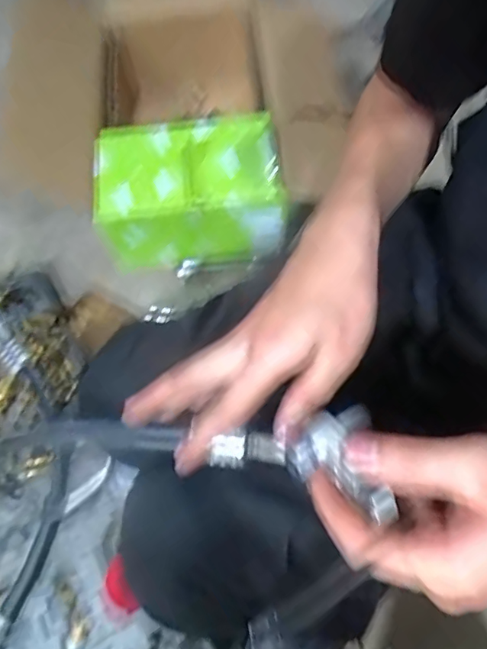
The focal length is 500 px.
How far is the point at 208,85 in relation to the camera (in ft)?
3.767

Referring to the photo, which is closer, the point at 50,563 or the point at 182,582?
the point at 182,582

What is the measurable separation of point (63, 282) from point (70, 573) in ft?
1.738

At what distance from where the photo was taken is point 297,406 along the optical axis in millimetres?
269

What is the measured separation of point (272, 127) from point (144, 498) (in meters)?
0.636

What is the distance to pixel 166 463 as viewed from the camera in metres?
0.325

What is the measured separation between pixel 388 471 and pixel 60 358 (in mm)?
675

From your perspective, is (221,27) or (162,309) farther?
(221,27)

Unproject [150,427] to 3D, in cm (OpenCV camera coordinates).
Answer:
(-5.7, 6.3, 30.5)

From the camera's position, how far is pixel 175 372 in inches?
11.83

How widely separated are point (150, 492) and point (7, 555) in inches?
20.00

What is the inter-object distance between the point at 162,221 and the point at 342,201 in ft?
1.668

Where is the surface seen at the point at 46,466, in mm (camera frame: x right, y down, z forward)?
(-287, 206, 722)

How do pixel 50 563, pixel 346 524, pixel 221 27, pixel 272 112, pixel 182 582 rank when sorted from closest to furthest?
pixel 346 524, pixel 182 582, pixel 50 563, pixel 272 112, pixel 221 27

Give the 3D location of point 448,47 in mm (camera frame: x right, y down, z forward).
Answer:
(145, -196, 351)

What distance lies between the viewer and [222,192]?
75.3 cm

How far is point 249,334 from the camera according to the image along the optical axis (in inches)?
10.95

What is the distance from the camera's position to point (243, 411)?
273 millimetres

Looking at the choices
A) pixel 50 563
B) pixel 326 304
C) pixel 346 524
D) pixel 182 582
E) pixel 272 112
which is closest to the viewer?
pixel 346 524

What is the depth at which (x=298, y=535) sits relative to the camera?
298mm

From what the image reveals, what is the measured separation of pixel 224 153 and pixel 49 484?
55.0 cm

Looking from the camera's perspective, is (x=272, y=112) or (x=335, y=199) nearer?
(x=335, y=199)

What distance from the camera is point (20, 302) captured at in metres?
0.851
